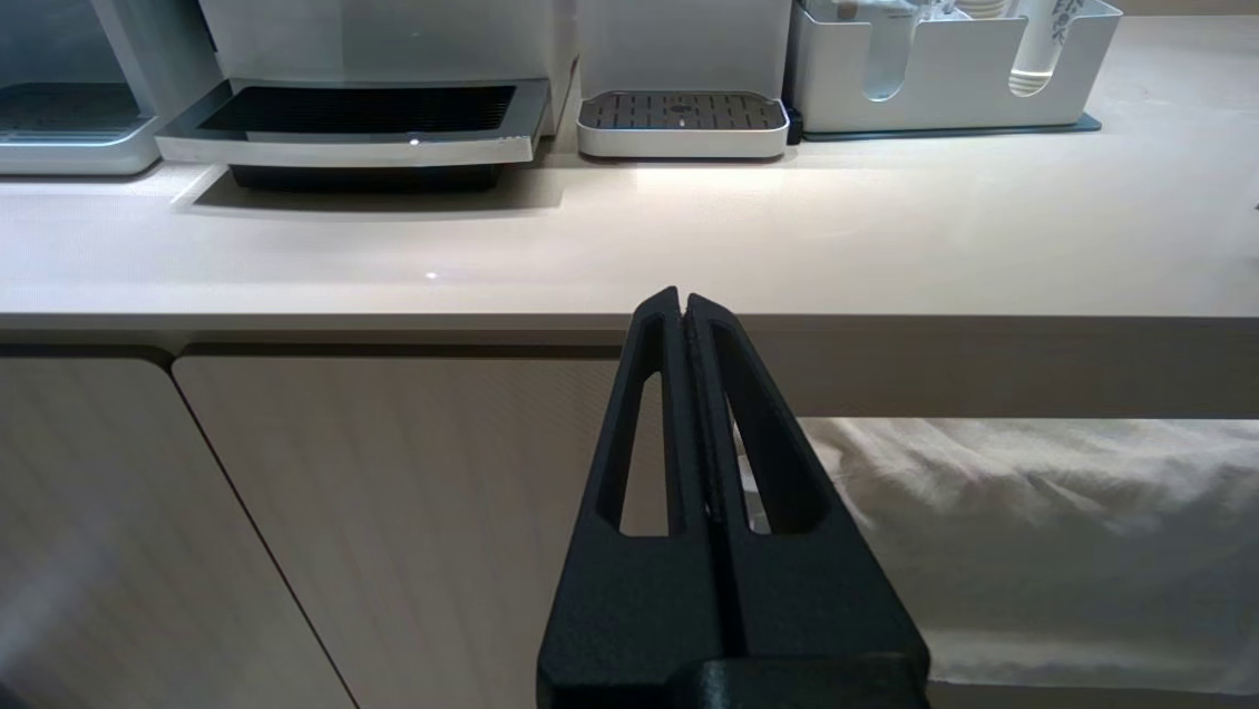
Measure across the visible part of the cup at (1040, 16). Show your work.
True size ~ 5.4 cm
Edge pixels: (1011, 3), (1069, 29)
Size in pixels = sqrt((1069 - 1011)**2 + (29 - 3)**2) = 64 px
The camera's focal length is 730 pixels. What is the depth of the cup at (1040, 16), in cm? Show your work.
Depth = focal length * true size / size in pixels = 730 * 5.4 / 64 = 61.6 cm
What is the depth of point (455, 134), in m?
0.548
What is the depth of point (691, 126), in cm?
63.0
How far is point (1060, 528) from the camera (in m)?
0.768
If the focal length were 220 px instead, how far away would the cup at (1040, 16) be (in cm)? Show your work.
Depth = focal length * true size / size in pixels = 220 * 5.4 / 64 = 18.6 cm
